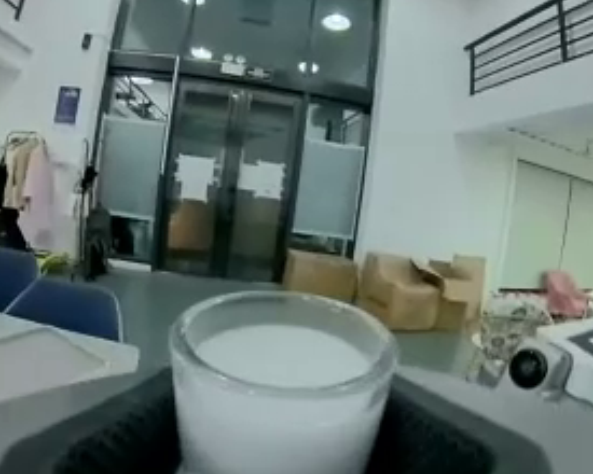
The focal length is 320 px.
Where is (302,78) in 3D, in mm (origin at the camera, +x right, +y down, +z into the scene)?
(99, -2017, 3867)

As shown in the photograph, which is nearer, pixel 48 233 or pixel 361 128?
pixel 48 233

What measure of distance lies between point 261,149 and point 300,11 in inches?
78.32

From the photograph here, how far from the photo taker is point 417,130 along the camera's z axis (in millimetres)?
3980

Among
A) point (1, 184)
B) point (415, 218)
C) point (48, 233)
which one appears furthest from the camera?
point (415, 218)

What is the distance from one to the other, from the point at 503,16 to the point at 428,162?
7.064 feet

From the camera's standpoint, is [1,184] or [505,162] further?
[505,162]

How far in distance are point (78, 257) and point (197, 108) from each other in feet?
7.463

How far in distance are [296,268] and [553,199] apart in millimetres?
4437

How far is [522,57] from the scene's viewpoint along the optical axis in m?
3.057

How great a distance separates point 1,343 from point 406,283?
3.301 m

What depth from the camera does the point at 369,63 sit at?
4.077 m

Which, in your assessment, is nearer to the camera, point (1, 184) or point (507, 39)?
point (1, 184)

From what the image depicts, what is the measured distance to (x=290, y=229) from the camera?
13.600 feet

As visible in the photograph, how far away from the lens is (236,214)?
4.011 metres

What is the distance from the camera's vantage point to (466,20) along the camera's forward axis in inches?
150.84

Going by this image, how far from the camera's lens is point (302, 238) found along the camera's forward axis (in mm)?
4255

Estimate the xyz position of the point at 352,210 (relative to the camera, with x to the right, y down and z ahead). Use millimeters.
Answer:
(756, -360, 4345)

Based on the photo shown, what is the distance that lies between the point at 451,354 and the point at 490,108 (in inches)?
111.54

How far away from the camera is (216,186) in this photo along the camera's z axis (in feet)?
12.845

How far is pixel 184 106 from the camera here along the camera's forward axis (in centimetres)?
367.3

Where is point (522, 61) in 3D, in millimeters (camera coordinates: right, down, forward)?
(2577, -1924, 2981)

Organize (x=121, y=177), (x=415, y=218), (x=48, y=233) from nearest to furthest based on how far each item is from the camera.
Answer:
1. (x=48, y=233)
2. (x=121, y=177)
3. (x=415, y=218)
